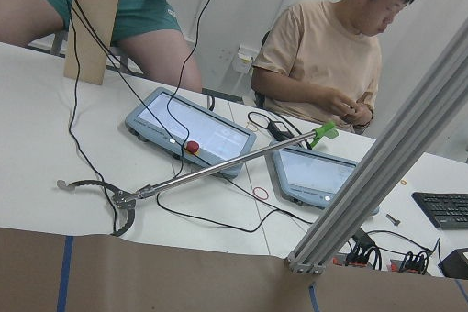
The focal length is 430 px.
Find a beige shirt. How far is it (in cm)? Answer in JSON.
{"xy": [338, 61], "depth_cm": 160.7}
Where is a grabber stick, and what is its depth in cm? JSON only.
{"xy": [210, 171], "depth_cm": 96.1}
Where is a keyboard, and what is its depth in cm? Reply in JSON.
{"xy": [466, 208], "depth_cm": 140.6}
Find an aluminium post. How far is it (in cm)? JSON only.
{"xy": [392, 171], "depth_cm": 59.8}
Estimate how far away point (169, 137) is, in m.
1.011
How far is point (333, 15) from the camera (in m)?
1.559
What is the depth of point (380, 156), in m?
0.585
